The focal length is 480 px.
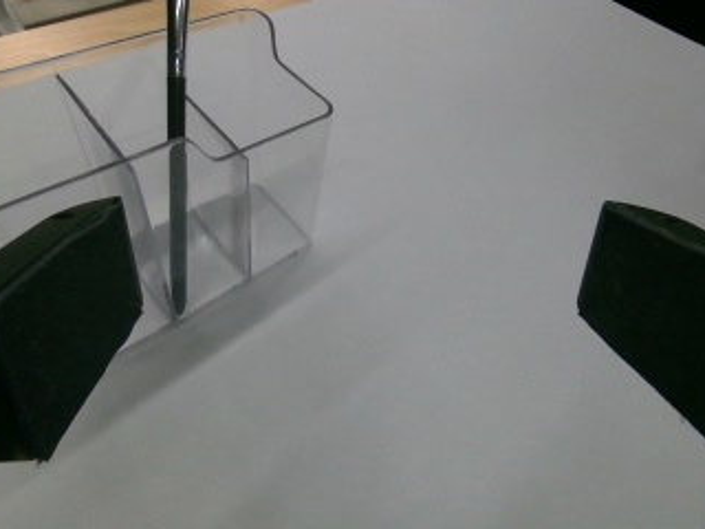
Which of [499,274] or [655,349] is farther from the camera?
[499,274]

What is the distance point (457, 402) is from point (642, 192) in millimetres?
213

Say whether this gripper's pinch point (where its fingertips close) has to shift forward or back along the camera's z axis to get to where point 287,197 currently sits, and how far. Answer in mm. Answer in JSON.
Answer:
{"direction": "forward", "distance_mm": 102}

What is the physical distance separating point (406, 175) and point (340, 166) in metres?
0.042

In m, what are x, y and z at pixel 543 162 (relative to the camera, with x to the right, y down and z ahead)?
(0.130, -0.070, 0.331)

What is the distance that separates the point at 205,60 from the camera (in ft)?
0.662

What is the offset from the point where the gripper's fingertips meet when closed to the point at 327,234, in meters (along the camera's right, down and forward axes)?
(-0.014, -0.012, 0.158)

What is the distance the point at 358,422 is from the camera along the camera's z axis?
205mm

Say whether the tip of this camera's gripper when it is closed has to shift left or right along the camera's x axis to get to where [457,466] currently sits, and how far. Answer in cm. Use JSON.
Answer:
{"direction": "right", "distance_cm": 4.3}

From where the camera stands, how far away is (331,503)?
0.184 m

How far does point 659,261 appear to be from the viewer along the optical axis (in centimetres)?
7.7

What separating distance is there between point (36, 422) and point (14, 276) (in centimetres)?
1.9

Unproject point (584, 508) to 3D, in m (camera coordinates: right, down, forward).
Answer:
(0.094, 0.099, 0.197)

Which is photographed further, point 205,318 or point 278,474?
point 205,318

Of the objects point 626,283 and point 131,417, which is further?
point 131,417

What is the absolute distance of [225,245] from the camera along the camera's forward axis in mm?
202

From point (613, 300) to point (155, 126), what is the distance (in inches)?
7.57

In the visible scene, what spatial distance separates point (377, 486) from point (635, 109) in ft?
1.191

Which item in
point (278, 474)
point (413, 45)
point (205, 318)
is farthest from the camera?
point (413, 45)

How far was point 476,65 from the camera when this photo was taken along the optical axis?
398 millimetres

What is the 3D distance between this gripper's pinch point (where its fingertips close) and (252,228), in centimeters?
10.9

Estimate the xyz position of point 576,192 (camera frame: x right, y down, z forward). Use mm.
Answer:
(145, -47, 317)

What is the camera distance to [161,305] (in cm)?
20.3

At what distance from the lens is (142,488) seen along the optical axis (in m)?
0.177

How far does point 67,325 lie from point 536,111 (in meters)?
0.372

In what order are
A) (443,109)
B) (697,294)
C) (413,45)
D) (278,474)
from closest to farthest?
(697,294)
(278,474)
(443,109)
(413,45)

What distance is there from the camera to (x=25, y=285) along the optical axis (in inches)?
2.35
